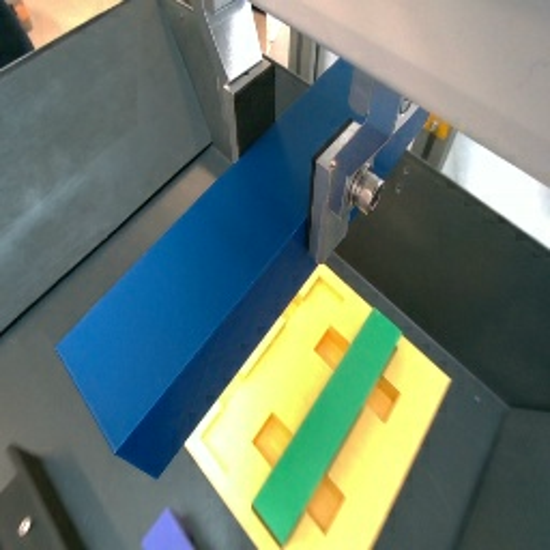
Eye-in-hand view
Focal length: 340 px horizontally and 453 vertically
> Is it pixel (213, 301) or pixel (181, 196) that's closer to the camera?
pixel (213, 301)
> Not the pixel distance, the real one: how far is pixel (430, 441) from pixel (282, 443)? (Unit: cm)
approx. 17.8 cm
> How far is pixel (181, 196) from pixel (250, 439)? (Unit: cm)
approx. 32.9 cm
> I'd like the distance from the camera to pixel (430, 441). (Unit: cm)
approx. 39.0 cm
> What is the distance between pixel (213, 301) and pixel (321, 235), measured point to point? (Unit: cm)
approx. 4.7 cm
> Find the distance between pixel (250, 439) and the camera. (Unit: cm)
approx. 34.5 cm
> For this image, is pixel (321, 235) less than 30 cm away from the camera? (Y/N)
Y
